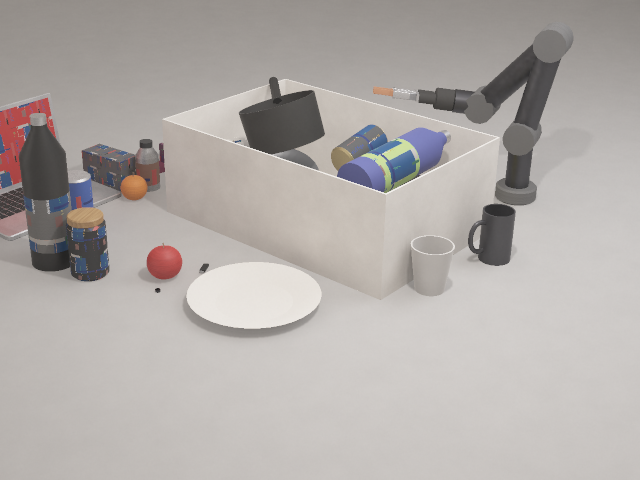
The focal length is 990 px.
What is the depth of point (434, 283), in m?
1.886
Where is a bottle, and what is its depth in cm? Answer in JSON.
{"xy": [45, 196], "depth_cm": 189.3}
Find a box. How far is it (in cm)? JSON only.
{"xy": [108, 165], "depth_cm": 231.3}
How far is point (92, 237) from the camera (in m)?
1.887
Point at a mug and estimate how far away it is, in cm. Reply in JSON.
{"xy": [494, 234], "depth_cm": 199.1}
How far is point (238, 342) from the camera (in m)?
1.742
